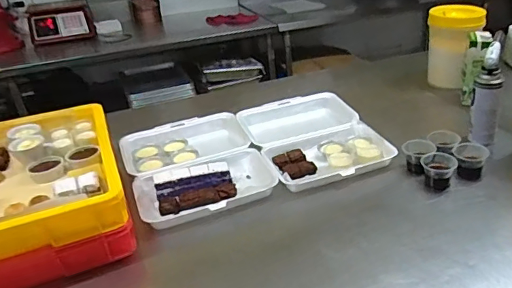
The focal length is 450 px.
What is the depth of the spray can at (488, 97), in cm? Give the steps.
Edge pixels: (497, 34), (479, 144)
Physical size ≈ 26.0 cm
Apparent size = sqrt((497 - 479)^2 + (144 - 34)^2) = 111 px
Distance = focal length * physical size / apparent size = 450 * 26.0 / 111 = 105.4 cm
